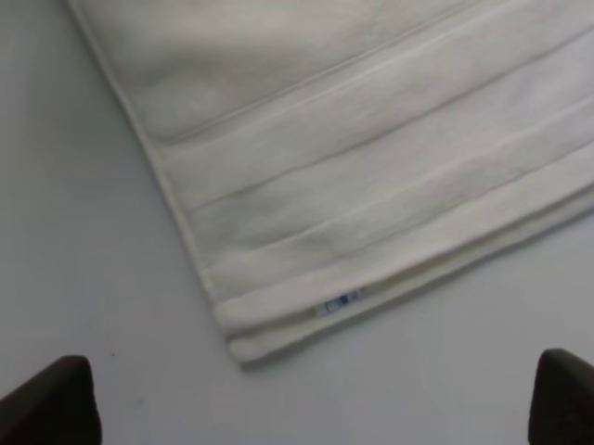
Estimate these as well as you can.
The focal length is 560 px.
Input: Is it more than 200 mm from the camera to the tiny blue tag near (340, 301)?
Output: Yes
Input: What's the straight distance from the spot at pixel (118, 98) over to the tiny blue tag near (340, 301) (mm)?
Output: About 145 mm
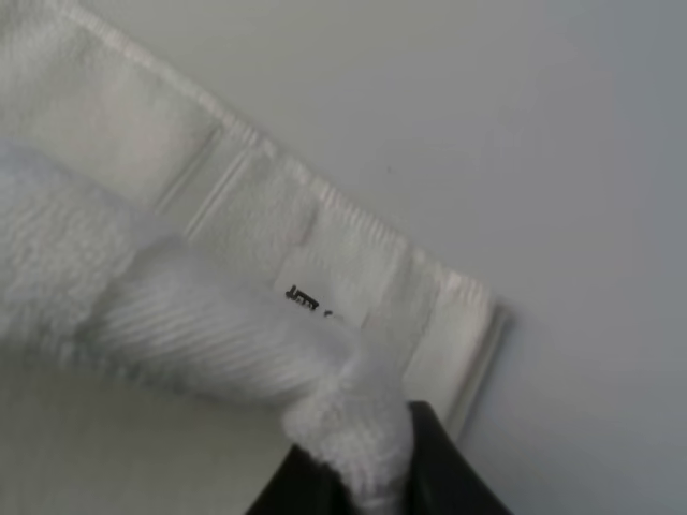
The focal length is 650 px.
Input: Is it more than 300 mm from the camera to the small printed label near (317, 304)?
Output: No
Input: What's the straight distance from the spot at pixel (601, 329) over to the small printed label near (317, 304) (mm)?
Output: About 98 mm
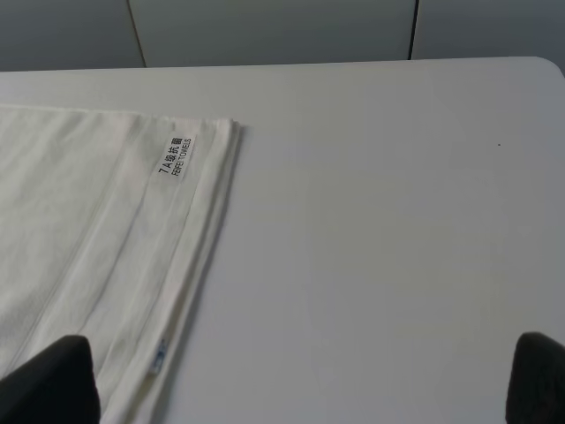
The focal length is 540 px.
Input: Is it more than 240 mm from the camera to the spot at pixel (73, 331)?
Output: Yes
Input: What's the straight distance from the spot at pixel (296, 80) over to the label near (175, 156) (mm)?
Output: About 168 mm
